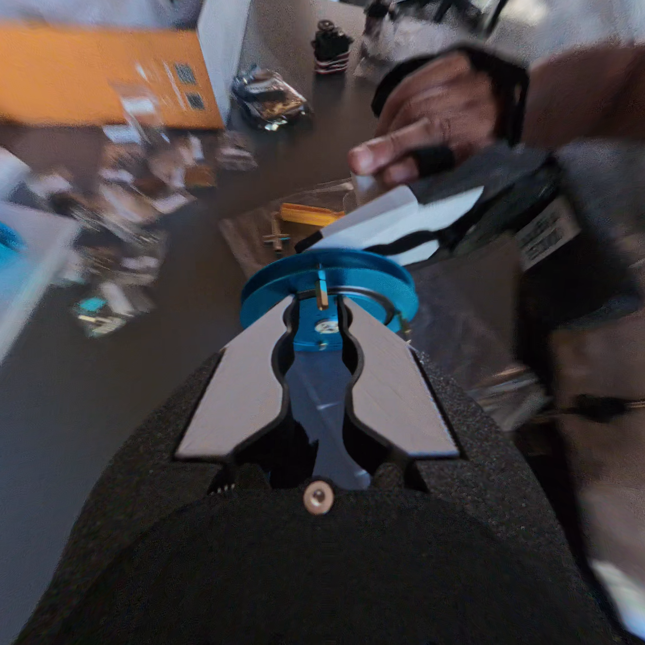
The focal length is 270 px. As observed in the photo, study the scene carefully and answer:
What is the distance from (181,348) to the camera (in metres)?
0.24

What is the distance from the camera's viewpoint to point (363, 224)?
5.42 inches

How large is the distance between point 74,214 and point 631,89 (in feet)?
1.70

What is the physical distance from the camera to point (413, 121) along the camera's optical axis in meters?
0.17

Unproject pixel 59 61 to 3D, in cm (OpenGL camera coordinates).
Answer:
(-25.7, 25.5, -26.4)

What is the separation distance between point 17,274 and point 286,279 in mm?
284

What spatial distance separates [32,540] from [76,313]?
0.563ft

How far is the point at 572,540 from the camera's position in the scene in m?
0.26

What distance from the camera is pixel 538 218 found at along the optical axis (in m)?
0.18

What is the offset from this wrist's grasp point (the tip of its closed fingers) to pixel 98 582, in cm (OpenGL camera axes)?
(-3.5, -5.5, 11.1)

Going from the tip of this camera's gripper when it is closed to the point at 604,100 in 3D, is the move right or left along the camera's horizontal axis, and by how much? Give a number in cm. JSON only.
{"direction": "right", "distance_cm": 24.3}

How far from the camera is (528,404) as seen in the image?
0.23 metres

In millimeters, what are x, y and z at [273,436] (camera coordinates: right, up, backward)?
(-12, -29, -69)

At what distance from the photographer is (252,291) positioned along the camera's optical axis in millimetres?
156

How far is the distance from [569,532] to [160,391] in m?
0.41

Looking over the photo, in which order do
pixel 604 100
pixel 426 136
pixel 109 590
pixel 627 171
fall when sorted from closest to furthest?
pixel 109 590, pixel 426 136, pixel 604 100, pixel 627 171

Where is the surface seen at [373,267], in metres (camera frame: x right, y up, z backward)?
(0.028, 0.030, -0.148)

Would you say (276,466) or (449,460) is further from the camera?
(276,466)

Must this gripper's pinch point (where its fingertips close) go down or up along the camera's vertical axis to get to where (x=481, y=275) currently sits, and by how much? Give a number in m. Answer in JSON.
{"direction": "up", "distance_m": 0.033}

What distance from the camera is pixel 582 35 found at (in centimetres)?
186.2

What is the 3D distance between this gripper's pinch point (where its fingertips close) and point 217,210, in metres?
0.20

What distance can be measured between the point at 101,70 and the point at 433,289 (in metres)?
0.40

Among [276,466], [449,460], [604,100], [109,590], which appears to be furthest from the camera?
[604,100]

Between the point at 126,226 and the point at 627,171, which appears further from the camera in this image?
the point at 627,171

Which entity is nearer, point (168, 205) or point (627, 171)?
point (168, 205)

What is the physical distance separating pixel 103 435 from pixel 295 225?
25.0cm

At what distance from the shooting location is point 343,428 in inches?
3.29
